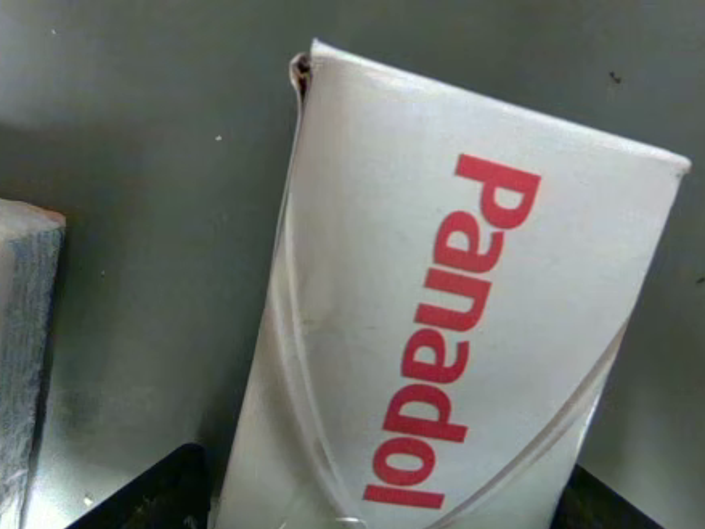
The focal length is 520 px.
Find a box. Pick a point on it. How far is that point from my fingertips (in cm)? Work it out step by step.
Where the fingertips would meet: pixel (360, 474), depth ≈ 9.5 cm
Box: pixel (477, 211), depth ≈ 6.5 cm
Forward = object depth - fingertip depth = 6.5 - 9.5 = -3.0 cm
Right of the fingertips ≈ 1.5 cm
Down from the fingertips ≈ -4.3 cm
Total distance = √(forward² + right² + down²) = √((-3.0)² + 1.5² + (-4.3)²) = 5.5 cm
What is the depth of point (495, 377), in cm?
7.0
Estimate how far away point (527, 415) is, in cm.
7.2
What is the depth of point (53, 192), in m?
0.078
